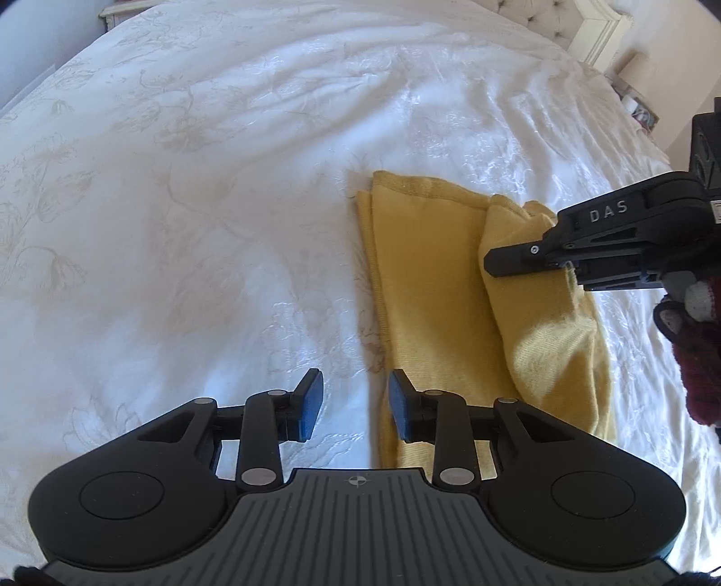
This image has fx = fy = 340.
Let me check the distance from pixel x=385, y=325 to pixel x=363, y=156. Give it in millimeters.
166 millimeters

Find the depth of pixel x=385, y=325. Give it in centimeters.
21.9 centimeters

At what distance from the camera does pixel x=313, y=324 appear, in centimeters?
20.6 centimeters

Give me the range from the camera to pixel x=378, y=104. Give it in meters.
0.340 meters

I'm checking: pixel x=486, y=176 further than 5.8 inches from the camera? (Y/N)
Y

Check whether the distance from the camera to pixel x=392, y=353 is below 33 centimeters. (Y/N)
Y

